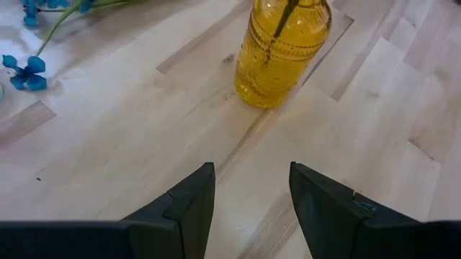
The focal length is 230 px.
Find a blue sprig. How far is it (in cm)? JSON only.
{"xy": [26, 78], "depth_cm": 20.8}
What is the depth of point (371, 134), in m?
0.257
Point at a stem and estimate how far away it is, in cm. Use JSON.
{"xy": [68, 11], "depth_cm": 23.6}
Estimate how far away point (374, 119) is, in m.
0.267
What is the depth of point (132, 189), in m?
0.191
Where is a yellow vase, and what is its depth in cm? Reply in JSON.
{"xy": [290, 22], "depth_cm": 16.7}
